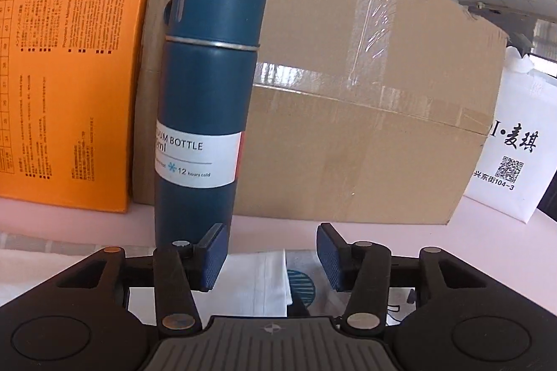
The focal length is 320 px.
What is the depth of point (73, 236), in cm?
21.7
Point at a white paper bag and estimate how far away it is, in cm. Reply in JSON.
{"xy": [536, 111], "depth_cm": 34.4}
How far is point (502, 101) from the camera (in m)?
0.367
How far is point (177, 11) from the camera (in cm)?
15.9
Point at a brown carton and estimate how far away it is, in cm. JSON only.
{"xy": [377, 79], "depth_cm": 26.8}
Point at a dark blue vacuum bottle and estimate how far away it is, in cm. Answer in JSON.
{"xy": [213, 17], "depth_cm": 15.8}
